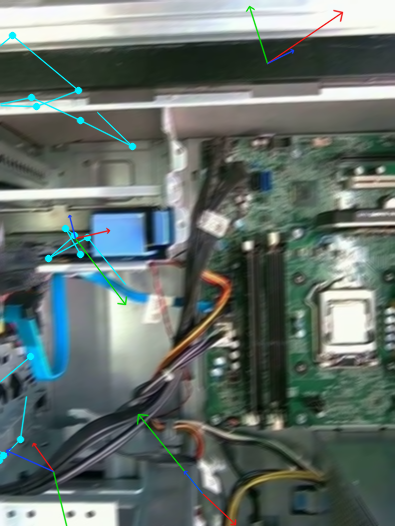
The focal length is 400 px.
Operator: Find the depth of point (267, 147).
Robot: Depth: 32.8 centimeters.
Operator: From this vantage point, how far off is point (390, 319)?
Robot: Close to 33.8 centimeters.
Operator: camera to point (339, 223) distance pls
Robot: It's about 26.9 centimeters away.
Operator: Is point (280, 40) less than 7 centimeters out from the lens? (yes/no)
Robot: no
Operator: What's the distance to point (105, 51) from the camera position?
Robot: Approximately 17.2 centimeters.
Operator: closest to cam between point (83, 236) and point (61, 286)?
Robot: Point (83, 236) is the nearer one.
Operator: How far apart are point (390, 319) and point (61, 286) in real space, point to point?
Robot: Straight line: 26.3 centimeters.
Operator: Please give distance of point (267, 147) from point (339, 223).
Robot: 9.8 centimeters
